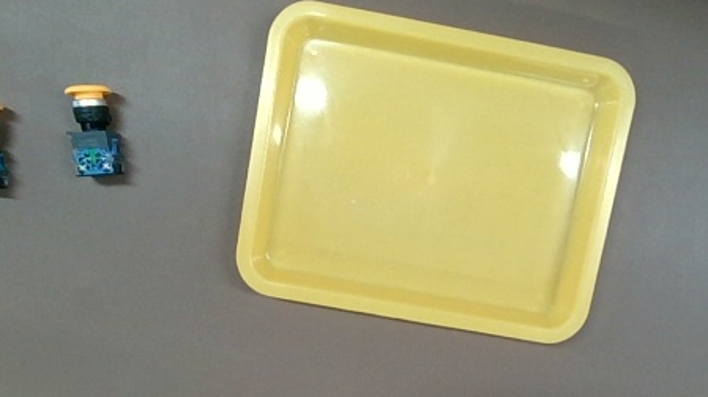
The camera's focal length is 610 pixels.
Question: will need to grip the shallow yellow plastic tray near (434, 169), how wide is it
A: 0.596 metres
B: 0.333 metres
Answer: B

Question: What distance separates the shallow yellow plastic tray near (434, 169) from the camera?
A: 1.037 metres
B: 0.577 metres
C: 1.862 metres
Answer: B

